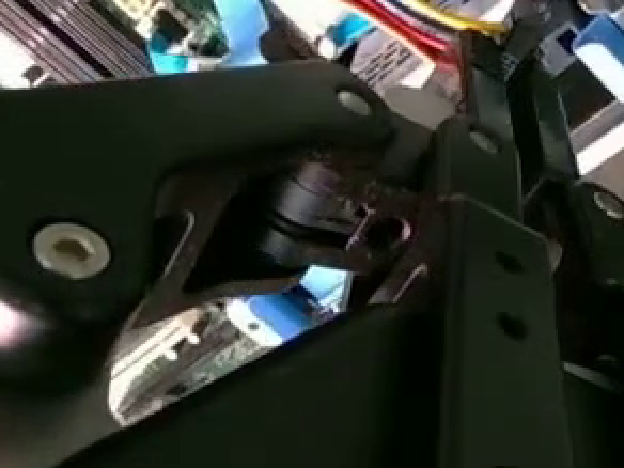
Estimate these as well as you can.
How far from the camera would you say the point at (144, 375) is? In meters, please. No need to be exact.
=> 0.45 m
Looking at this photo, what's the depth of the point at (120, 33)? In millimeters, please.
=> 341 mm
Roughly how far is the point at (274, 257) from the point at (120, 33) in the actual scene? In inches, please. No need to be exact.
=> 10 in
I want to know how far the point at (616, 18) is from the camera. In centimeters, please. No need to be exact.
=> 16 cm
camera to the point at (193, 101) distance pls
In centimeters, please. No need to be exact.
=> 10 cm
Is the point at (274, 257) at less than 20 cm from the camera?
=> Yes
